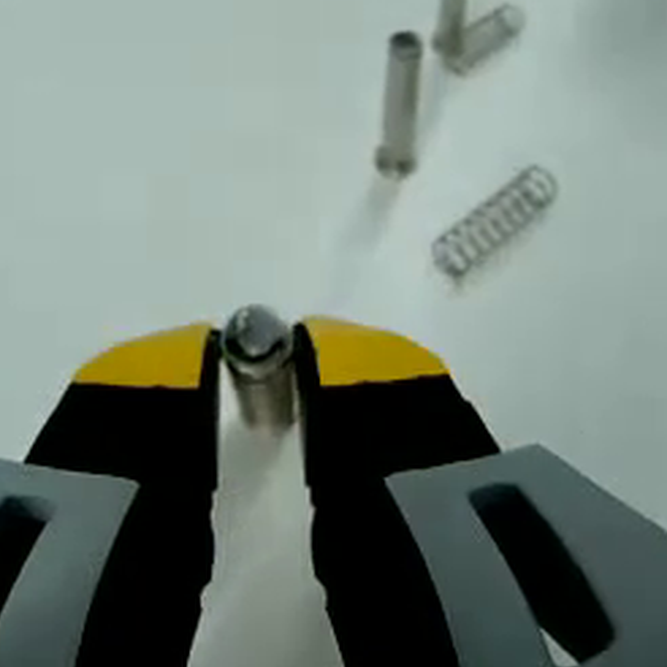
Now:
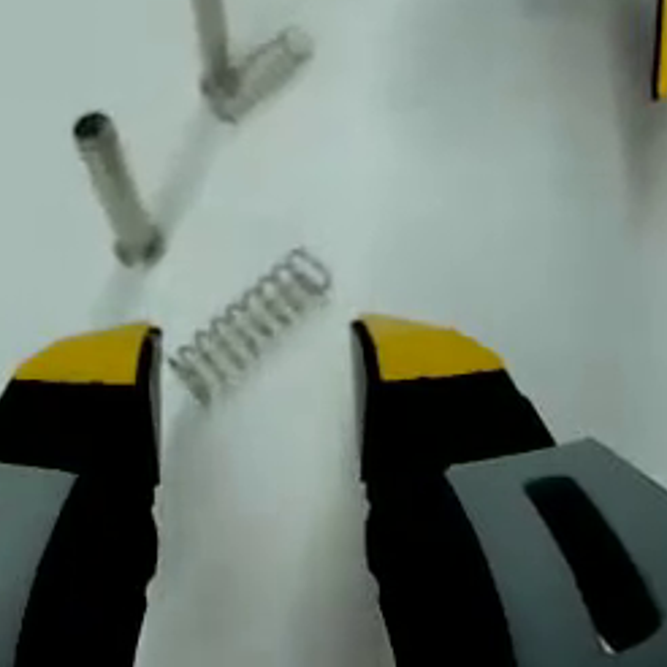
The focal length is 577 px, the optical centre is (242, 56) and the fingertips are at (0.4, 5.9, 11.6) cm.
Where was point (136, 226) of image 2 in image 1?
[402, 140]
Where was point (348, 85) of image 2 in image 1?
[551, 56]
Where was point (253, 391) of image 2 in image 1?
[490, 280]
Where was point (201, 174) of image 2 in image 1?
[439, 112]
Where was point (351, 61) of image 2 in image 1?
[551, 37]
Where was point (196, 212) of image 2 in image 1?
[438, 141]
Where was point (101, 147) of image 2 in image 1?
[409, 59]
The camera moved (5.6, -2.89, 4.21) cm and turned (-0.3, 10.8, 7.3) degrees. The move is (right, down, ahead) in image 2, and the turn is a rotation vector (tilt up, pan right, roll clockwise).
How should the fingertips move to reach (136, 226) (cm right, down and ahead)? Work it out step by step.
In image 1: (402, 140)
Lens distortion: too large to triangulate
Depth by eye ≈ 16.7 cm
Right of the camera ≈ -3.2 cm
Down from the camera ≈ 5.1 cm
Offset = (right, down, depth) − fingertips = (-3.2, 5.1, 16.7) − (0.4, 5.9, 11.6) = (-3.6, -0.8, 5.1) cm
Is that point where the fingertips would close? no
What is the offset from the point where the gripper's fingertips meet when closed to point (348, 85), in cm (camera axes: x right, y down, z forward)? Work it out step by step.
In image 1: (551, 56)
Lens distortion: too large to triangulate
Depth by eye ≈ 23.7 cm
Right of the camera = (x − centre x) × depth / focal length = (348 − 242) × 23.7 / 577 = 4.4 cm
Down from the camera = (y − centre y) × depth / focal length = (85 − 56) × 23.7 / 577 = 1.2 cm
Offset = (right, down, depth) − fingertips = (4.4, 1.2, 23.7) − (0.4, 5.9, 11.6) = (4.0, -4.7, 12.1) cm
Is that point where the fingertips would close? no
